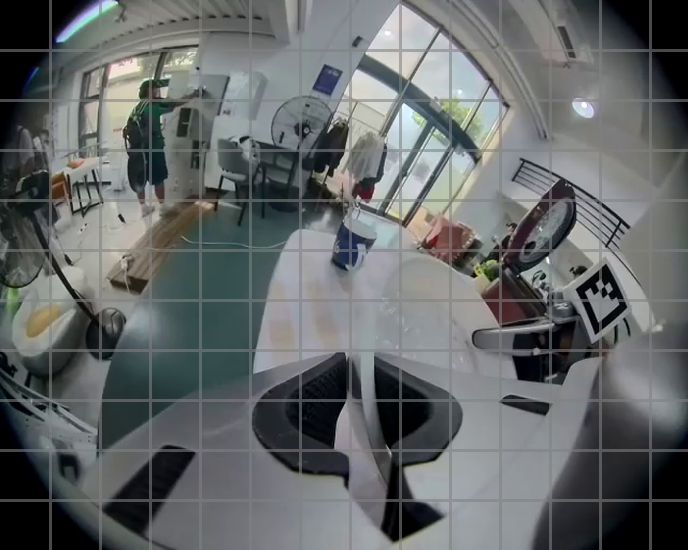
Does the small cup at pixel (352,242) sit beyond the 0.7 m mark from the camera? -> No.
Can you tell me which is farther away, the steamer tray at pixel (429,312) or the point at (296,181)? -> The point at (296,181).
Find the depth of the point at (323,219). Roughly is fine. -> 2.3 m.
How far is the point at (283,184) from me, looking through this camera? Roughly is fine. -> 2.3 m.
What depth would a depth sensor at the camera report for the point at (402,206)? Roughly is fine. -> 3.6 m.
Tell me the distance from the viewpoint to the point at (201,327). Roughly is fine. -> 0.7 m.
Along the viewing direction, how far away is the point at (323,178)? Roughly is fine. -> 2.5 m.
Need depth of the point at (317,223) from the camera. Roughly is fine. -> 2.1 m.
